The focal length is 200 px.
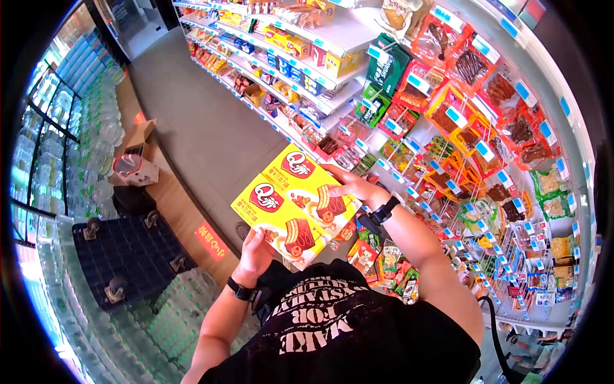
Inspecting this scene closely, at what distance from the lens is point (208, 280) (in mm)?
1130

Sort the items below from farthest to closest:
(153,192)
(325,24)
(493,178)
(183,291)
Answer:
(153,192)
(183,291)
(493,178)
(325,24)

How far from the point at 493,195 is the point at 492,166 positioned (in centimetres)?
14.3

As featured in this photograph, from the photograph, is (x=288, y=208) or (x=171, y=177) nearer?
(x=288, y=208)

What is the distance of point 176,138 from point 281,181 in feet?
6.754

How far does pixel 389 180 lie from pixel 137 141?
8.153 ft

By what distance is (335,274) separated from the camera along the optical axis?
2.461 ft

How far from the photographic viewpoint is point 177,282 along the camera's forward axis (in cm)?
86.9

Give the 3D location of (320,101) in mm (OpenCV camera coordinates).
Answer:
(54, -489, 1032)

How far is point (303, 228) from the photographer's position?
0.434 meters

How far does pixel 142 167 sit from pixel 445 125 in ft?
6.990

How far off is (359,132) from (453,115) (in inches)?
29.73

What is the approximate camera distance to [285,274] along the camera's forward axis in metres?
0.725

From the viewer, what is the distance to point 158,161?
1459 mm

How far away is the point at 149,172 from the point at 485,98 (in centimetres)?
228.2

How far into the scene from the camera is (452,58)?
473 millimetres

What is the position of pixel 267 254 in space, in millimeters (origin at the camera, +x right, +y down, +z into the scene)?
(-108, 164, 461)

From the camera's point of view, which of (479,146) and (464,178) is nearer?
(479,146)

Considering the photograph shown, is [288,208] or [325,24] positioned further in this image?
[325,24]

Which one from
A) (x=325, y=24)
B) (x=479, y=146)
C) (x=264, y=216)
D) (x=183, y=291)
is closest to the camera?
(x=264, y=216)

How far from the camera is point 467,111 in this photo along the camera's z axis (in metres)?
0.579

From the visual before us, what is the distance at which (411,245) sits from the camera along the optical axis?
1.366ft

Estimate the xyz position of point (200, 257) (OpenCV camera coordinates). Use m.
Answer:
(-0.851, 0.530, 1.262)
